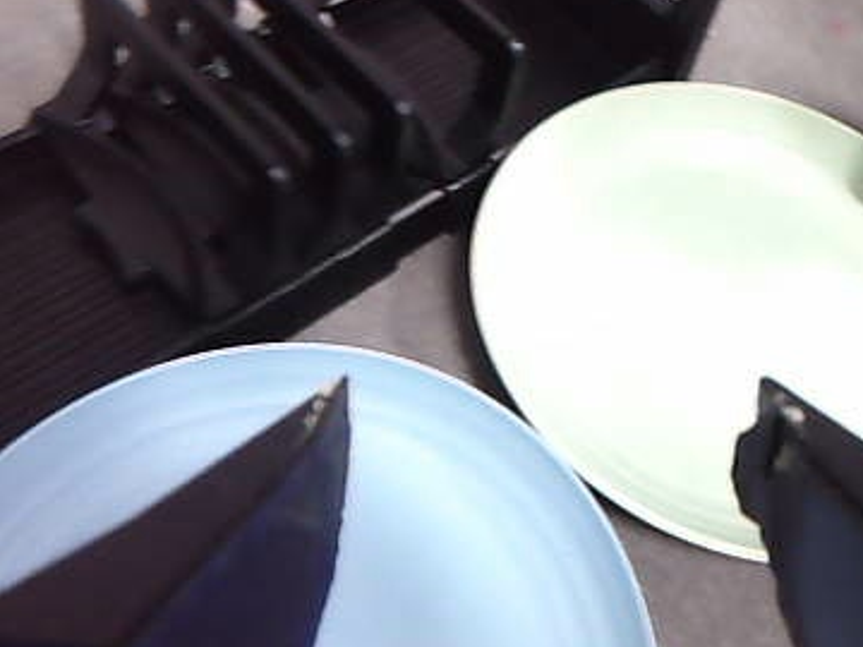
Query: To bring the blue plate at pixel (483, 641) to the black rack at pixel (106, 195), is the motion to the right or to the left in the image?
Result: left
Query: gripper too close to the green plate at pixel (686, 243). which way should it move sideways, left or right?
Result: left
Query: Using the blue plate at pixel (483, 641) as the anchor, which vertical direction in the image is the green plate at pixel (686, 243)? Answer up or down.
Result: up
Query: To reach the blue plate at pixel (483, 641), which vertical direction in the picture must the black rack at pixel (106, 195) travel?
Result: down
